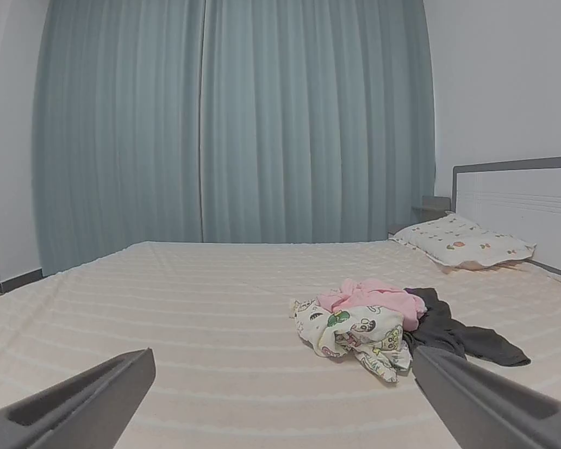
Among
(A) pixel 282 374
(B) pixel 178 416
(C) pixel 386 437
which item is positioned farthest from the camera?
(A) pixel 282 374

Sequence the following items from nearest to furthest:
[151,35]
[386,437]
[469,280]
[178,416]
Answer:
[386,437], [178,416], [469,280], [151,35]

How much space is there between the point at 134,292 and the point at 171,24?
201.4cm

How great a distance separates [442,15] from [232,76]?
153.9 centimetres

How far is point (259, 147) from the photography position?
1910mm

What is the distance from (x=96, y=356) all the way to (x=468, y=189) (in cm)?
179.3

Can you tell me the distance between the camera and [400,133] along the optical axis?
6.147 feet

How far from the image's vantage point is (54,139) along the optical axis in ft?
6.362

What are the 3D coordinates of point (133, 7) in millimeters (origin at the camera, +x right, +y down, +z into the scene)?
(-1201, -1754, 1762)

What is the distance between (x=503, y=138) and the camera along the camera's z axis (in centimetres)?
112.7

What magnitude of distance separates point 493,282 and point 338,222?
120.3cm

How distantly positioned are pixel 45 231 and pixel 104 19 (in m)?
1.911

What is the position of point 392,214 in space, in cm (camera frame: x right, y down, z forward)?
(81.5, -7.0, 196.7)

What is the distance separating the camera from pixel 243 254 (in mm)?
1409

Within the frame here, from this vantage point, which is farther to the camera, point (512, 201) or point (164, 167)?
point (164, 167)

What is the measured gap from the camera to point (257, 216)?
1.978 meters

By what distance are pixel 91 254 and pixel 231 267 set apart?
163.3 centimetres

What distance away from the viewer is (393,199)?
6.395ft

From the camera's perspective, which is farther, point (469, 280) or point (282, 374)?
point (469, 280)

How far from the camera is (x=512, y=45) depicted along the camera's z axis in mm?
939

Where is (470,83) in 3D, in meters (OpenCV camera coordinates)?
(1.109, -0.814, 1.338)

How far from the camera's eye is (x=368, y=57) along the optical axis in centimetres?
179.1
